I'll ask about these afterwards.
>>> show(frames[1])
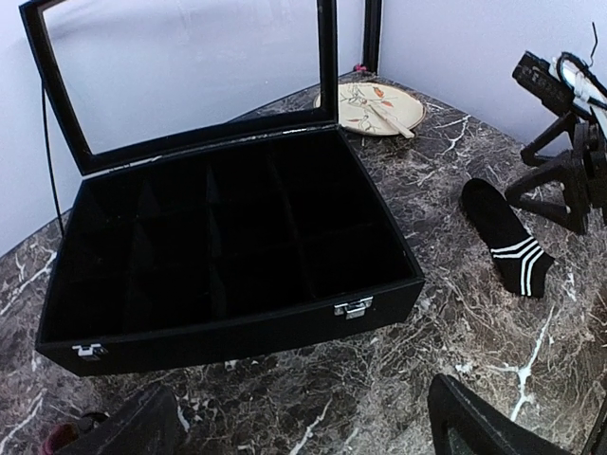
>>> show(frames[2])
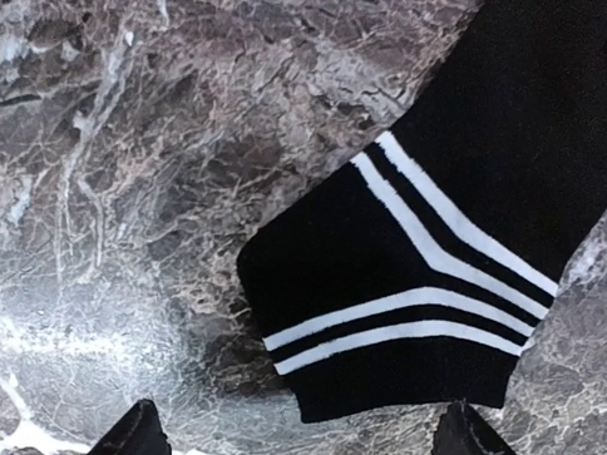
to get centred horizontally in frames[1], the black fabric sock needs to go left.
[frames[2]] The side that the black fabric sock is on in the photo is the right.
